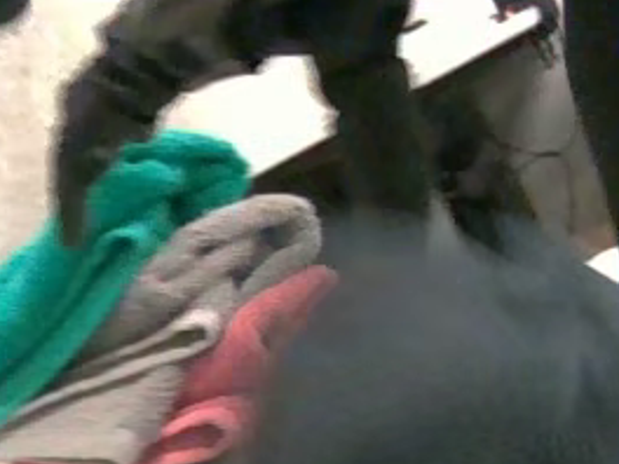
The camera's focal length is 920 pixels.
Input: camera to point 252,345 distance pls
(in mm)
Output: About 474 millimeters
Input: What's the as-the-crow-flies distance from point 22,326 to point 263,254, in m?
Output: About 0.145 meters
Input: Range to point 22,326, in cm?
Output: About 49.6 centimeters
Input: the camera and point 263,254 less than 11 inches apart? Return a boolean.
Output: False
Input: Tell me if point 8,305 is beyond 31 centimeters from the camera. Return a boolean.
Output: True
